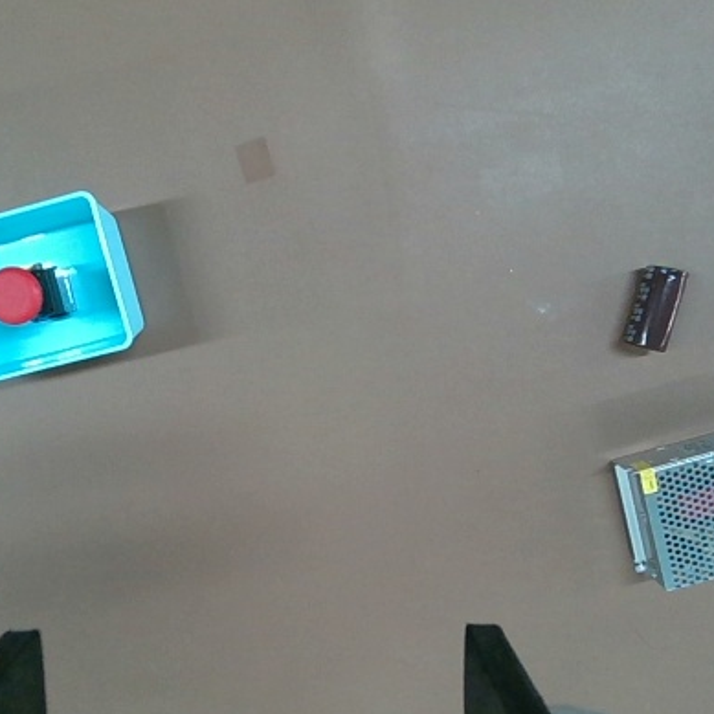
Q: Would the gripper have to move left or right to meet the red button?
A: left
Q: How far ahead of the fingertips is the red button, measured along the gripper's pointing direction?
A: 32 cm
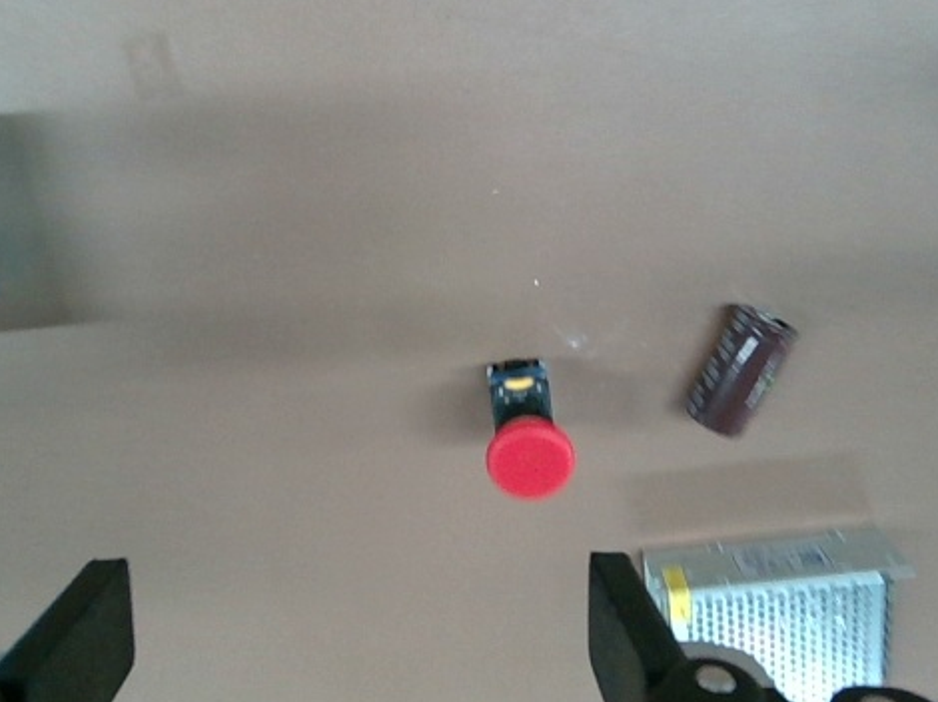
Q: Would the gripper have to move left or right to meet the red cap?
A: right
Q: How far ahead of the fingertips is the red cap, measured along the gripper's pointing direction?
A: 17 cm
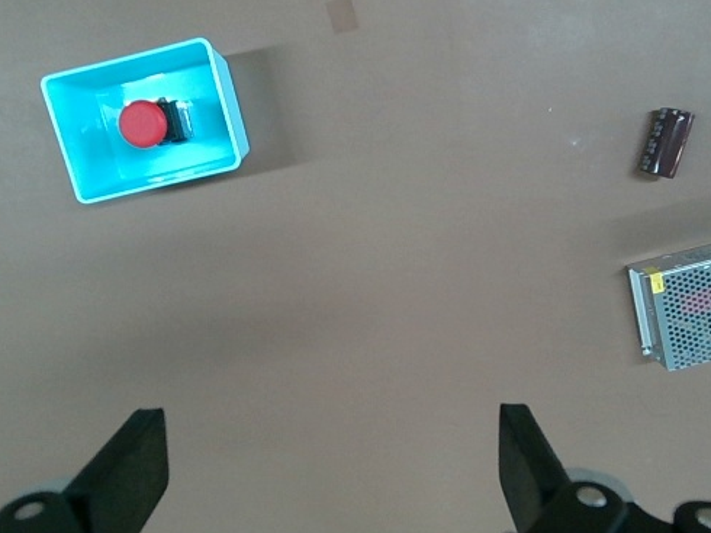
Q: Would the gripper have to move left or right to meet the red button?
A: left
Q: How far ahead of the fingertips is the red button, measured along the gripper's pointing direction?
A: 30 cm
